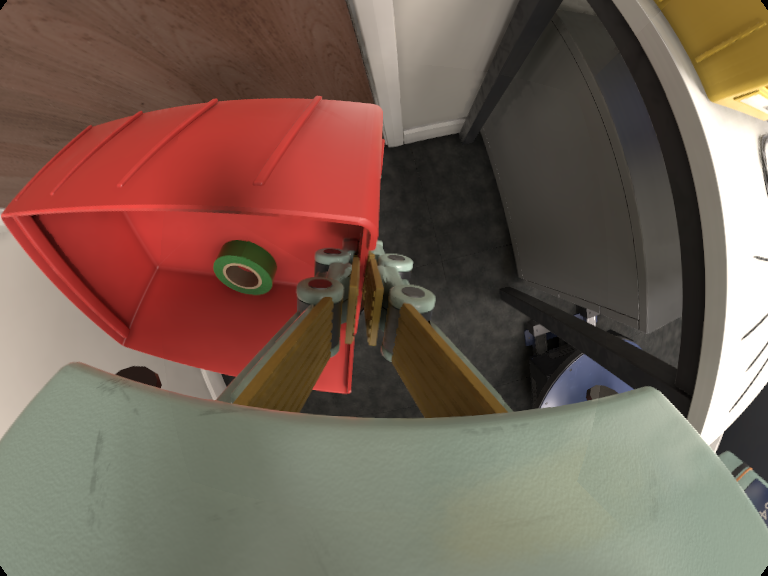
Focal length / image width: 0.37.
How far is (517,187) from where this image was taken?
70.6 centimetres

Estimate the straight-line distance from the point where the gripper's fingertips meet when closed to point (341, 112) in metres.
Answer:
0.105

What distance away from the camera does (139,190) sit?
0.074m

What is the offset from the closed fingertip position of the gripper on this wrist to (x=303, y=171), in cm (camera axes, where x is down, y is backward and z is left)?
(-2.5, 11.1, 1.1)

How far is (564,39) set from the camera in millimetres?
267

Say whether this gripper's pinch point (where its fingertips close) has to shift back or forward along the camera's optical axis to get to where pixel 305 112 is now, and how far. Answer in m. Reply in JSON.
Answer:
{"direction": "back", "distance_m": 0.085}

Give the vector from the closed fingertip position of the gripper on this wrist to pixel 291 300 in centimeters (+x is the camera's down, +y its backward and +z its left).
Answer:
(2.7, -7.9, 7.8)

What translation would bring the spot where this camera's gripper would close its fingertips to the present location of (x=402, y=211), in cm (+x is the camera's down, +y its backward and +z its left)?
(-23.3, -70.1, -7.6)

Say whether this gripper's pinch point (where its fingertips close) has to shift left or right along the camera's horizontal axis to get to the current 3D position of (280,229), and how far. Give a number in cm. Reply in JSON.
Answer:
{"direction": "left", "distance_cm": 7.0}

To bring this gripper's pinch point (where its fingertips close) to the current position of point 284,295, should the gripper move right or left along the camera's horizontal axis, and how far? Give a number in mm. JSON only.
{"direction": "left", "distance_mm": 86}

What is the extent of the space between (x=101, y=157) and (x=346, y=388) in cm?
25.0

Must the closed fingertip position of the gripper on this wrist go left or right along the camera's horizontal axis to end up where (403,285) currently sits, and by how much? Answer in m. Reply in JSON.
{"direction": "right", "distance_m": 0.025}

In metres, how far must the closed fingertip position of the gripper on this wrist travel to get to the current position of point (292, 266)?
0.098

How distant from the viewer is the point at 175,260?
261 millimetres

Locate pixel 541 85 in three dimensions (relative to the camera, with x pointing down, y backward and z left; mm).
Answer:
(-396, -399, -308)

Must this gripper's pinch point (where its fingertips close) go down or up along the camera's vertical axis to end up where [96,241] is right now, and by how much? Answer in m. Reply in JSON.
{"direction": "up", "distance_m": 0.029}

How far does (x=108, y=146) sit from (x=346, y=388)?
25.6 centimetres

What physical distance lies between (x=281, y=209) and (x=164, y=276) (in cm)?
29.9

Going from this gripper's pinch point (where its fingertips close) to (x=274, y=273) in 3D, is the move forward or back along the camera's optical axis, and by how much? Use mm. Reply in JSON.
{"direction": "forward", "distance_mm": 60}

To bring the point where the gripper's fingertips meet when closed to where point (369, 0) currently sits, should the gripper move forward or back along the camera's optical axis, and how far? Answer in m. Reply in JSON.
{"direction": "forward", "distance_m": 0.036}
